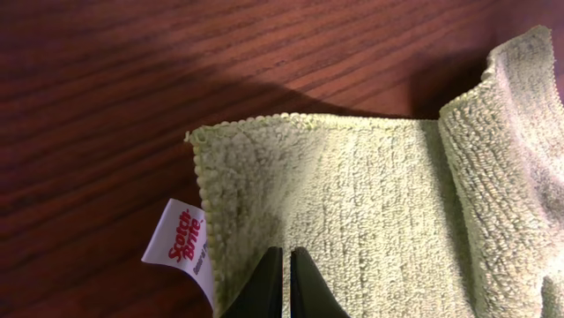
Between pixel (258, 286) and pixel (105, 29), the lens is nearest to pixel (258, 286).
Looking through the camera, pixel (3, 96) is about 8.2 centimeters away.
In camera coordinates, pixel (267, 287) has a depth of 6.6 centimeters.
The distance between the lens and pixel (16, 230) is 8.0 centimeters.
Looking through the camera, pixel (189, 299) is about 9.6 centimeters away.
